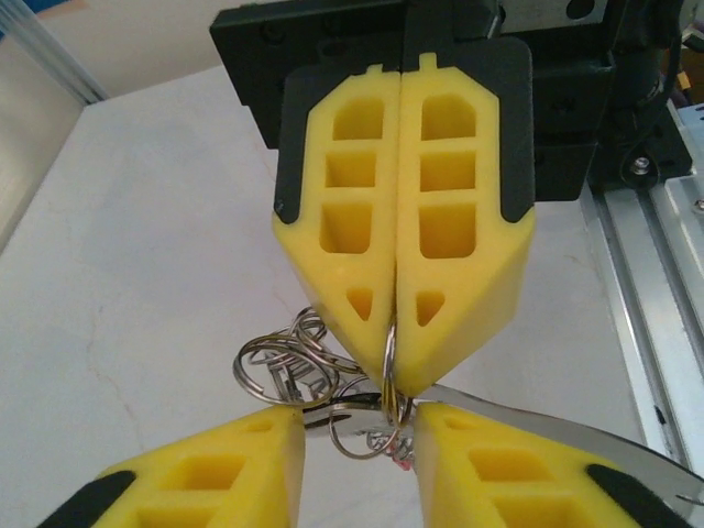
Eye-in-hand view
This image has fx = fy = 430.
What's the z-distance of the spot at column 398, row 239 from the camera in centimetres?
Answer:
About 8.1 centimeters.
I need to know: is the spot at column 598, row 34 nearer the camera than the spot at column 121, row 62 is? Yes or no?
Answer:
Yes.
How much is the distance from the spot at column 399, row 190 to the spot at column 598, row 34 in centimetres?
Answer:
About 7.6 centimeters.
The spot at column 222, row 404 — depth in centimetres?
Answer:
About 35.4 centimeters.
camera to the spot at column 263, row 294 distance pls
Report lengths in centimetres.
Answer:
About 40.0 centimeters.
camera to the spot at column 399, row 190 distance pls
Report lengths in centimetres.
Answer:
About 8.4 centimeters.
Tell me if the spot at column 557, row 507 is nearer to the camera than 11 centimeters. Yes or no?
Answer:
Yes.
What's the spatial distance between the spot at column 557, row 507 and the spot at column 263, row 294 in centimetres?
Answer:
About 35.9 centimeters.
